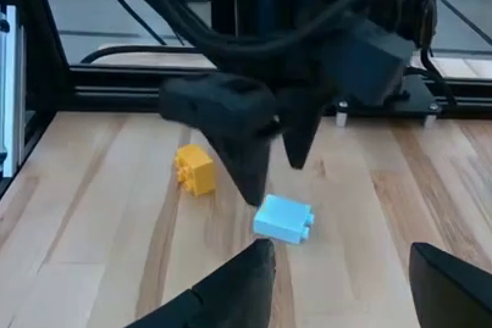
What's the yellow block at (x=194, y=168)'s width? Around 0.034 m across.
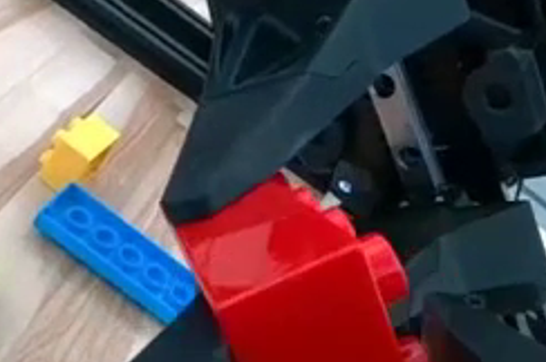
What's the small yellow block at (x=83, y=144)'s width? Around 0.029 m across.
